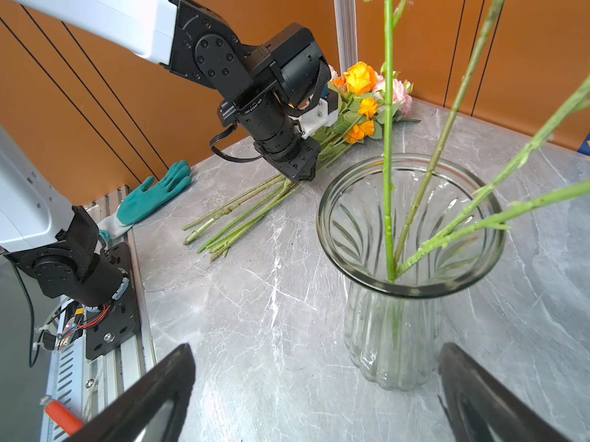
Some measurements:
1. How far is the fuzzy stem at column 426, row 177 laterally from where the fingertips are? Round it.
My estimate is 3 in to the right.
2. Depth reading at the fuzzy stem at column 426, row 177? Round it.
6 in from the camera.
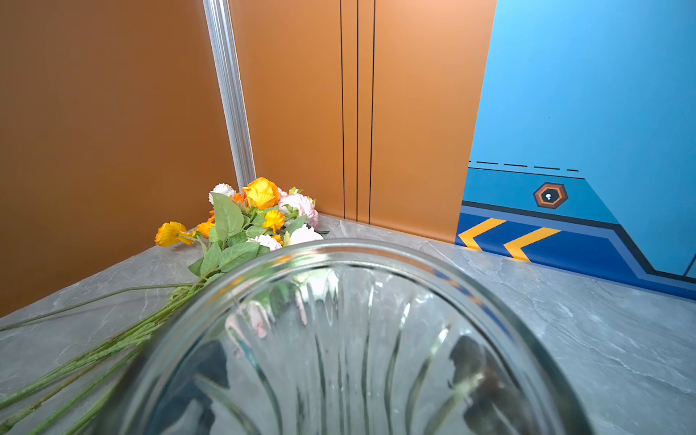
3. How far is the cream bloom at column 264, row 239 laterally from where the fingertips are? Round it.
My estimate is 5 in to the left.
4. Depth reading at the cream bloom at column 264, row 239? Round it.
16 in from the camera.
